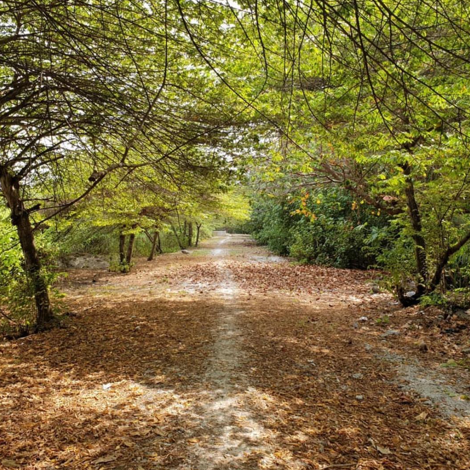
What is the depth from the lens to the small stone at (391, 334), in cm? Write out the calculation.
Opposite edges: (381, 334), (399, 331)
Physical size parallel to the image plane ≈ 31.4 cm
Apparent size = √((399 - 381)² + (334 - 331)²) = 18 px
Focal length ≈ 340 px
Distance from the camera = focal length · physical size / apparent size = 340 · 31.4 / 18 = 593.1 cm
